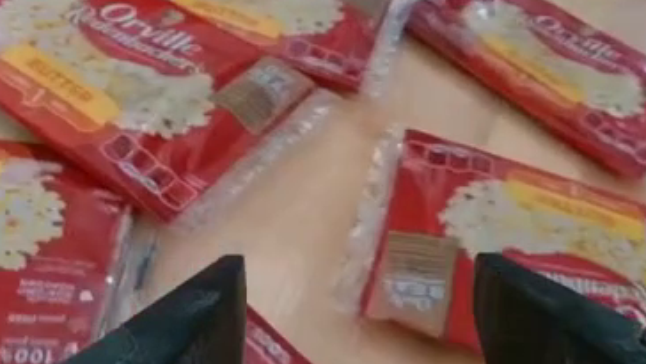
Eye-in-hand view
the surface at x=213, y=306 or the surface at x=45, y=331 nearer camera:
surface at x=213, y=306
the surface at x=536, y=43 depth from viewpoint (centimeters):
33
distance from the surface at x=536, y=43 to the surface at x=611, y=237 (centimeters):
14
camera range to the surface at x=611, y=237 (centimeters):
24
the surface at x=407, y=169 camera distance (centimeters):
26
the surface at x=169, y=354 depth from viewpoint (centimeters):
7
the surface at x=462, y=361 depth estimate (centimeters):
21
